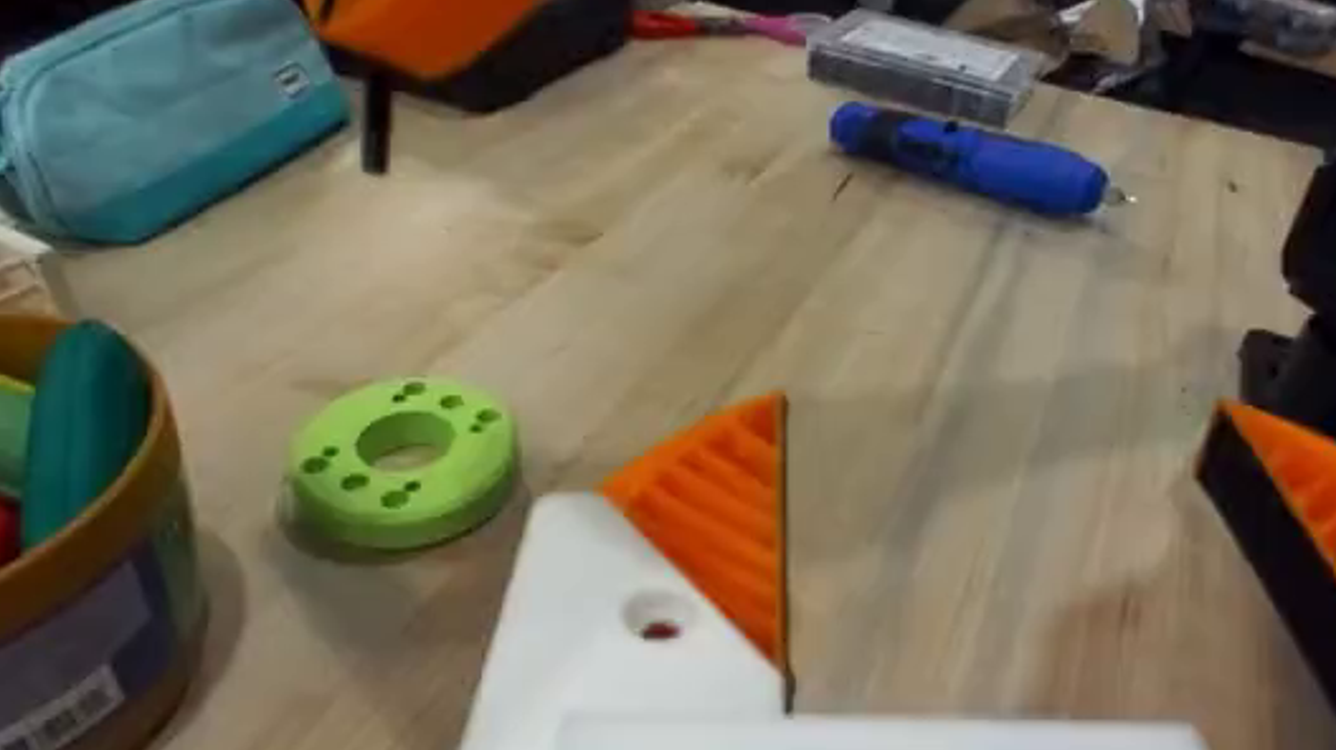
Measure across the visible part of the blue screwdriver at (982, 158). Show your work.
Physical size ~ 22.3 cm
Opposite edges: (836, 112), (1121, 202)
Apparent size = sqrt((1121 - 836)**2 + (202 - 112)**2) = 299 px
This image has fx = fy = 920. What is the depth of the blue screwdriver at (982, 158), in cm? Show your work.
Depth = focal length * physical size / apparent size = 920 * 22.3 / 299 = 68.6 cm
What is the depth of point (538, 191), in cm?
60.6
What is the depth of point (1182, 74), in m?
1.585
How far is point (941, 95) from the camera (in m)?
0.797
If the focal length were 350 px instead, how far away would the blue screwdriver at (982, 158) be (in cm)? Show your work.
Depth = focal length * physical size / apparent size = 350 * 22.3 / 299 = 26.1 cm
